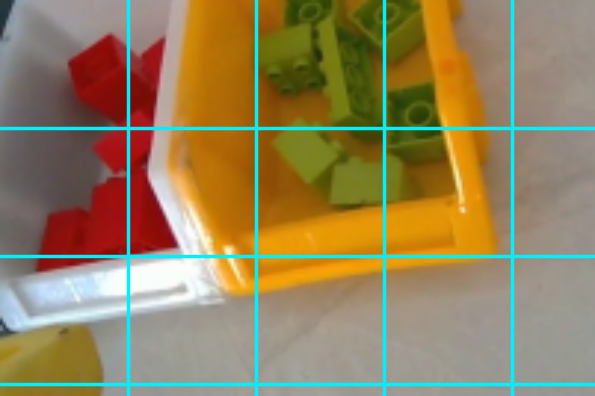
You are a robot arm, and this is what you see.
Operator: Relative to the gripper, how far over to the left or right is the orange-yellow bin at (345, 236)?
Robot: Left: 0.7 inches
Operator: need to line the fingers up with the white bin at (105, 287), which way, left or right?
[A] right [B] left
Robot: [B]
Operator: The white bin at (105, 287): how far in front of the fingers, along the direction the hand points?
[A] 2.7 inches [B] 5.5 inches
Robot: [B]
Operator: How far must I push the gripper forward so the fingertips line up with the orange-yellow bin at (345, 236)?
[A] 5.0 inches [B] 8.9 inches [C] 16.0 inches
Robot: [A]
